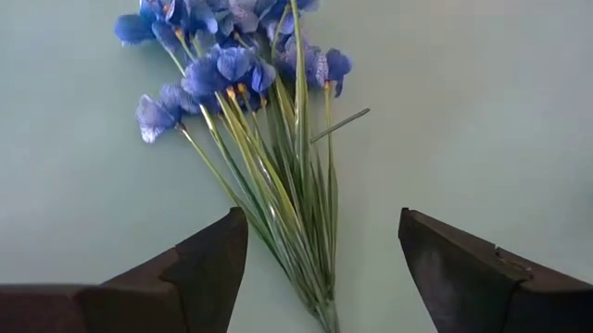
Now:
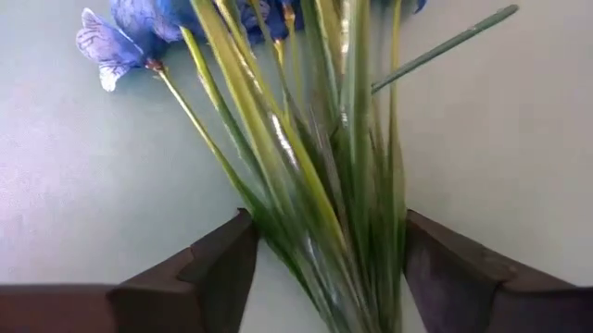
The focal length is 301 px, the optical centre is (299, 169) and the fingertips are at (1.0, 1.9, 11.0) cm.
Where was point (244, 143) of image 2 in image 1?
[238, 173]
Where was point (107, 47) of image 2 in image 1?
[152, 116]
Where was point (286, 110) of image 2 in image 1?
[263, 152]
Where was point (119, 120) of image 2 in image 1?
[152, 161]
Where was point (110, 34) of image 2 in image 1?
[154, 108]
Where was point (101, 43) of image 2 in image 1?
[148, 114]
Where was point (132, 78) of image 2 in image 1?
[166, 134]
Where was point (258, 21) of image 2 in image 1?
[244, 102]
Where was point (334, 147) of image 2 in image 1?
[291, 170]
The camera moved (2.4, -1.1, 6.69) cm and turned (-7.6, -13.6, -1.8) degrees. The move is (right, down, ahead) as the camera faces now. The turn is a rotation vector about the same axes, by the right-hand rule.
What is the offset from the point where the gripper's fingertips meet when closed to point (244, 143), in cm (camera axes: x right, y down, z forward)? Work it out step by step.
In image 1: (238, 173)
Lens distortion: small
Without the rotation = (238, 173) rotated by (7.6, 13.6, 1.8) degrees = (311, 132)
Shift in x = 311 − 244 = 67 px
Pixels from centre = 311 − 299 = 12 px
Depth = (focal length × move right − pixels from centre × move ahead) / shift = (301 × 2.4 − 12 × 6.69) / 67 = (722.4 − 80.28) / 67 = 642.12 / 67 = 9.6 cm
Right of the camera = (x − centre x) × depth / focal length = (244 − 299) × 9.6 / 301 = -1.8 cm
Down from the camera = (y − centre y) × depth / focal length = (143 − 169) × 9.6 / 301 = -0.8 cm
Offset = (right, down, depth) − fingertips = (-1.8, -0.8, 9.6) − (1.0, 1.9, 11.0) = (-2.8, -2.7, -1.4) cm
If I closed now, would that point be between the fingertips? no
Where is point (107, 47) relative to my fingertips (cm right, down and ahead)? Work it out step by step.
In image 1: (152, 116)
Lens distortion: small
Without the rotation = (152, 116) rotated by (7.6, 13.6, 1.8) degrees = (232, 76)
Shift in x = 232 − 107 = 125 px
Pixels from centre = 232 − 299 = -67 px
Depth = (focal length × move right − pixels from centre × move ahead) / shift = (301 × 2.4 − (-67) × 6.69) / 125 = (722.4 − (-448.23)) / 125 = 1170.63 / 125 = 9.4 cm
Right of the camera = (x − centre x) × depth / focal length = (107 − 299) × 9.4 / 301 = -6.0 cm
Down from the camera = (y − centre y) × depth / focal length = (47 − 169) × 9.4 / 301 = -3.8 cm
Offset = (right, down, depth) − fingertips = (-6.0, -3.8, 9.4) − (1.0, 1.9, 11.0) = (-7.0, -5.7, -1.6) cm
If I closed now, would that point be between the fingertips? no
